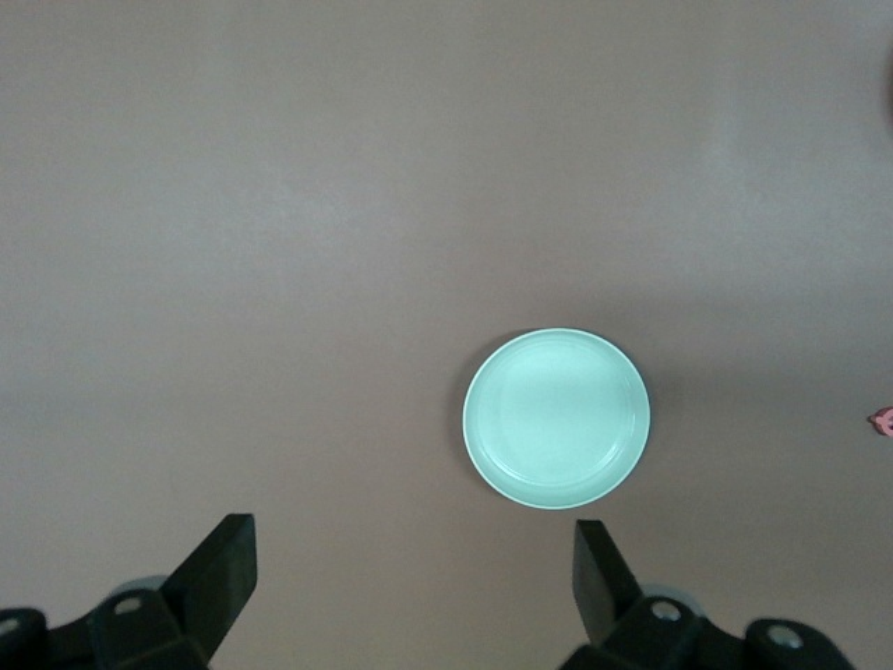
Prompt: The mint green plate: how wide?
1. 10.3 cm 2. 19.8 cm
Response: 2

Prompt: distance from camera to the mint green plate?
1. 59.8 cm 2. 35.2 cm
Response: 1

